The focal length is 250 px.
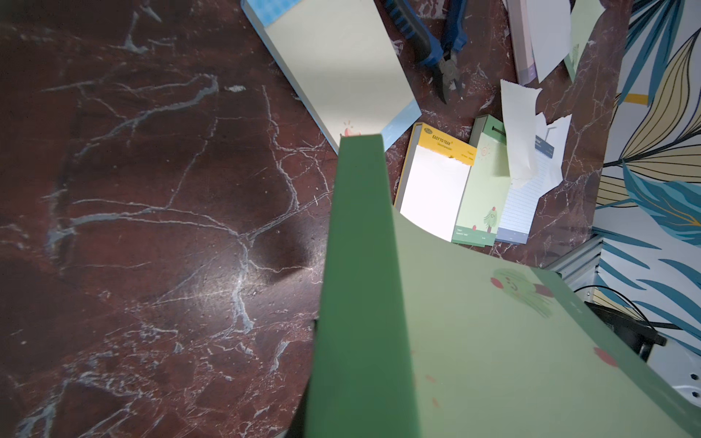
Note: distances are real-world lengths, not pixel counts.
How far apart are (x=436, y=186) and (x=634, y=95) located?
580 millimetres

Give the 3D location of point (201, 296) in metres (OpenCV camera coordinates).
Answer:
(-0.116, 0.058, 0.193)

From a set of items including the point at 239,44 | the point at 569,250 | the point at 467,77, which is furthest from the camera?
the point at 569,250

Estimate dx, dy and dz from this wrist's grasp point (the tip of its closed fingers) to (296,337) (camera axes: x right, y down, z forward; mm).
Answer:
(-52, 59, 146)

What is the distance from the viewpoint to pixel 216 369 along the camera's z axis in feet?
0.687

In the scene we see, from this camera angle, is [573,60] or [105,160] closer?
[105,160]

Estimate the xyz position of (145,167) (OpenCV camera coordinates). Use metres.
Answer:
(-0.134, -0.031, 0.161)

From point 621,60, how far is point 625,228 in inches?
13.34

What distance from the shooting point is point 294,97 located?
198mm

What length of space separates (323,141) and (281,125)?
0.124ft

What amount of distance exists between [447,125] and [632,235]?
61.2cm

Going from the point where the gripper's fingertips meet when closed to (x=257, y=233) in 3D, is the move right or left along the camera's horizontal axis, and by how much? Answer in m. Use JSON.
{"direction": "left", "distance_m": 0.076}

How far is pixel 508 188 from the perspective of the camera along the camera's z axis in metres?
0.339

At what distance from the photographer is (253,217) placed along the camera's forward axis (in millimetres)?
200

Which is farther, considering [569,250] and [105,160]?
[569,250]

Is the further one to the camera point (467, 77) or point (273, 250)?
point (467, 77)

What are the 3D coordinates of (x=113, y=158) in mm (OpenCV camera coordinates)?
(-147, -35, 153)

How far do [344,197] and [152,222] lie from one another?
16.3 cm

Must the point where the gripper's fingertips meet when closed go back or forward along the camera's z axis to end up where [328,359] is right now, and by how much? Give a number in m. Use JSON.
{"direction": "back", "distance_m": 0.052}

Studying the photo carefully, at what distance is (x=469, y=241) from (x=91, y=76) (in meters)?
0.373

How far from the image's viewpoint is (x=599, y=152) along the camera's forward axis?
49.7 centimetres

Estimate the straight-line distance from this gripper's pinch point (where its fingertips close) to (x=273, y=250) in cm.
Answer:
13.7

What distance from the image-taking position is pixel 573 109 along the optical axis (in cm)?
41.3

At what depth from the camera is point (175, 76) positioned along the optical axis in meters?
0.159

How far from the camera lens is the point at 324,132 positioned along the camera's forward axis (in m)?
0.207

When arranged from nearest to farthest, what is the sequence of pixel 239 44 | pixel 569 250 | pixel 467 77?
pixel 239 44 < pixel 467 77 < pixel 569 250

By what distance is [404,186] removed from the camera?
0.256 meters
